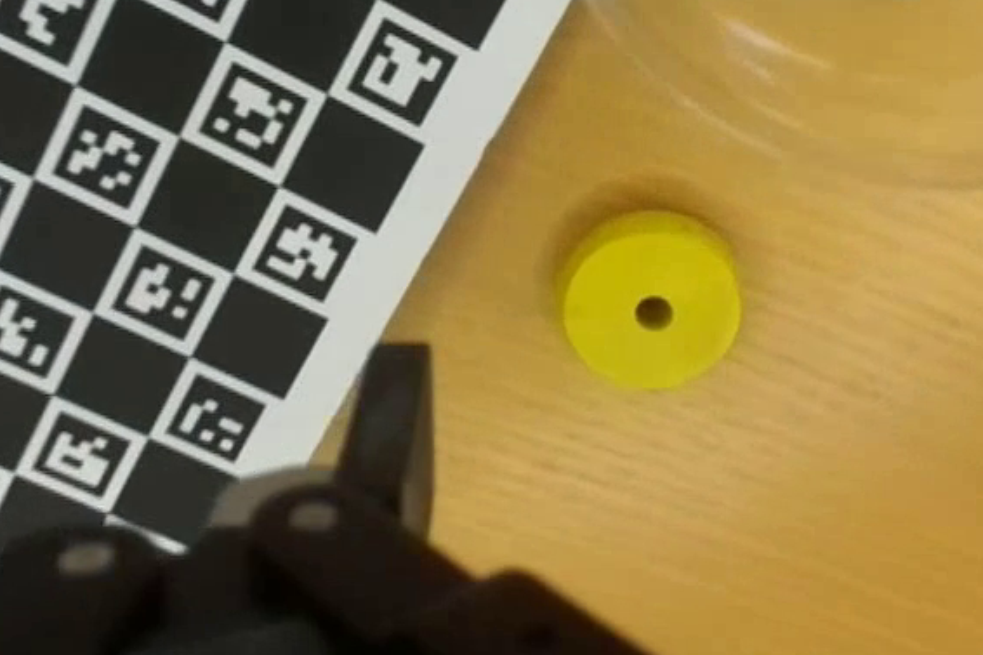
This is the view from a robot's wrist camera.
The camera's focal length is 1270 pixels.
In reality, the yellow token at <650, 282> is 35 millimetres wide.
The yellow token at <650, 282> sits 247 millimetres from the camera.
